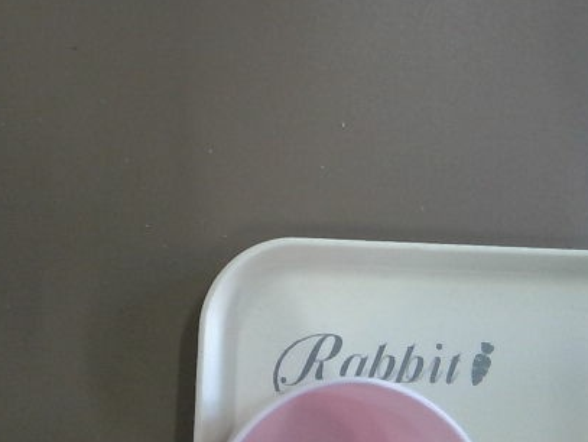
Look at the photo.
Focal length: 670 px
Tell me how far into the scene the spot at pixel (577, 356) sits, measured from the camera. approx. 27.8cm
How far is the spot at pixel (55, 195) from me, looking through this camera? approx. 25.5cm
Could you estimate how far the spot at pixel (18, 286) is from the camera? approx. 24.8cm
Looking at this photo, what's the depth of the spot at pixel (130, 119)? approx. 26.4cm
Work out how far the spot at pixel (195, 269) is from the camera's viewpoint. approx. 26.0cm
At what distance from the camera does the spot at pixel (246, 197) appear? approx. 26.7cm
